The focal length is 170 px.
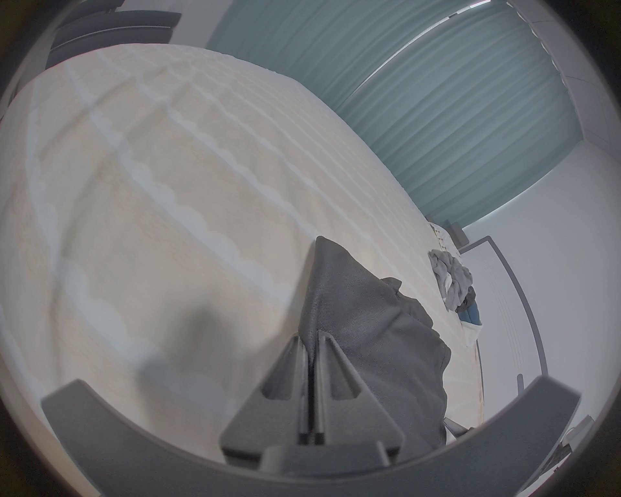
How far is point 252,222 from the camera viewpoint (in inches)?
5.07

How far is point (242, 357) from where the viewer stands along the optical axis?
3.16 inches

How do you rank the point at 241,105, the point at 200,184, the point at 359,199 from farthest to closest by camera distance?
the point at 359,199 > the point at 241,105 > the point at 200,184

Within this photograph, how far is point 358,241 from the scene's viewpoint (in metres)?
0.226

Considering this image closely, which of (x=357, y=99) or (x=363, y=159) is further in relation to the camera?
(x=357, y=99)

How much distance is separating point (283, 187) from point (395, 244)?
26.7cm

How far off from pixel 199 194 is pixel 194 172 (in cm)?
2.4

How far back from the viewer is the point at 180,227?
90mm

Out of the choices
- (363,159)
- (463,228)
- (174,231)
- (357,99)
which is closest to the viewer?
(174,231)

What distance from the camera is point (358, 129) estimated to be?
1.210 meters

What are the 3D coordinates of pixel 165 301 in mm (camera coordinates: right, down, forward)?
(-75, 28, 68)

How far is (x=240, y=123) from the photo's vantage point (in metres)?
0.179

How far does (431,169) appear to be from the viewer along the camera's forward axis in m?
1.214

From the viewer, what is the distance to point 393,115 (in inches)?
41.28

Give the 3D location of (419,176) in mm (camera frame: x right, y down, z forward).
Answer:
(1009, -664, 1296)

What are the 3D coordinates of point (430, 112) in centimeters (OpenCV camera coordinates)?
(96.5, -108.6, 91.8)

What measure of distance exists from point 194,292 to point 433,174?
1802 millimetres

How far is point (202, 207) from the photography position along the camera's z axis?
106 mm

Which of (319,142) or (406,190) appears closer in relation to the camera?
(319,142)

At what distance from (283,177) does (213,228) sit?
0.109 m

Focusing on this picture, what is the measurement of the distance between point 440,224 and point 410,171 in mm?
719

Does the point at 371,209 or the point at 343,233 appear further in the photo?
the point at 371,209

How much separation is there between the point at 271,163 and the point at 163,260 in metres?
0.152
